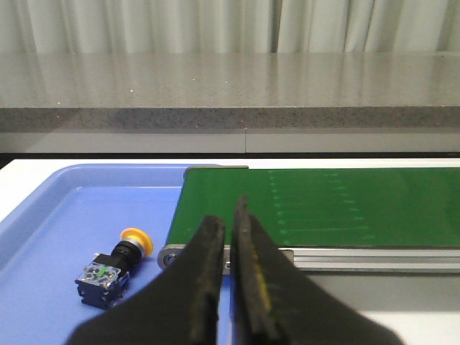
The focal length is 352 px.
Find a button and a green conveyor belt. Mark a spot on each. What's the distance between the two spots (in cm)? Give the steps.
Button: pixel (116, 265), depth ~ 34.3 cm
Green conveyor belt: pixel (323, 205), depth ~ 36.1 cm
Gap across the image ~ 21.3 cm
Depth gap = 36.1 - 34.3 = 1.8 cm
Straight-line distance = sqrt(gap across the image**2 + depth gap**2) = sqrt(21.3**2 + 1.8**2) = 21.4 cm
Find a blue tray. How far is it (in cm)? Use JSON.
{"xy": [43, 216], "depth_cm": 45.3}
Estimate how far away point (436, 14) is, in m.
1.06
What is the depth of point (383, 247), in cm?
30.0
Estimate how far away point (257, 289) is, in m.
0.07
